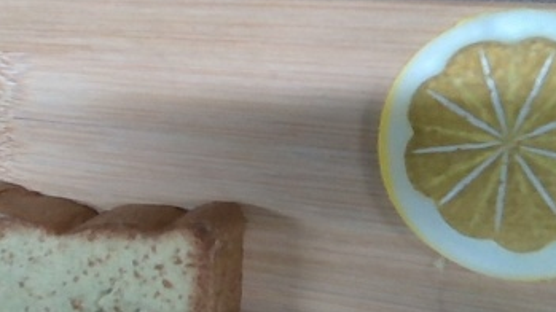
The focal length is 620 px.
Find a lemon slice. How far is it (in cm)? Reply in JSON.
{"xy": [526, 139], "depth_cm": 13.1}
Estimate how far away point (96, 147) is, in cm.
16.9
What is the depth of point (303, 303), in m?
0.15
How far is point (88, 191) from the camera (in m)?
0.17
